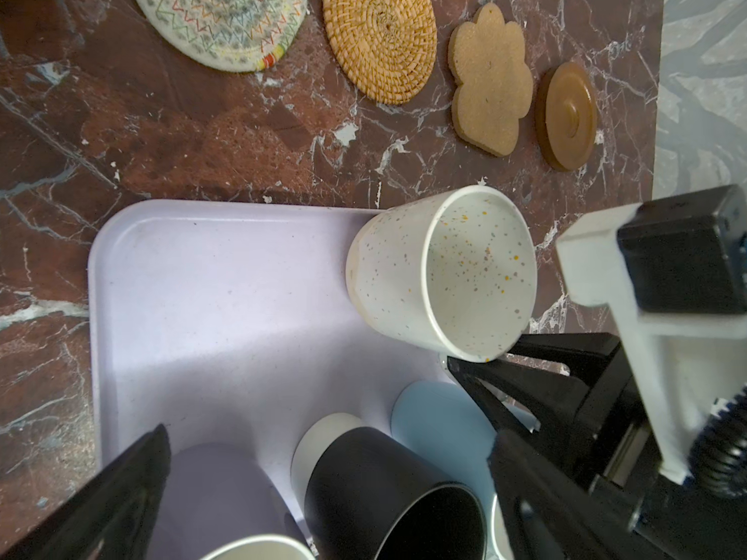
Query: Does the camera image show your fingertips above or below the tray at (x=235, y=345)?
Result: below
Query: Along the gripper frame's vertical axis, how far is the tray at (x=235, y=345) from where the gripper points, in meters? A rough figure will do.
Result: down 0.06 m
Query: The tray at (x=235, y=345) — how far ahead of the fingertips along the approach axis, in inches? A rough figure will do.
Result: 4 in
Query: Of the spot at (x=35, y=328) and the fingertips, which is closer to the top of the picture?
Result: the spot at (x=35, y=328)
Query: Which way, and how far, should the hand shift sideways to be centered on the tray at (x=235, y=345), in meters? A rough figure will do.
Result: left 0.06 m
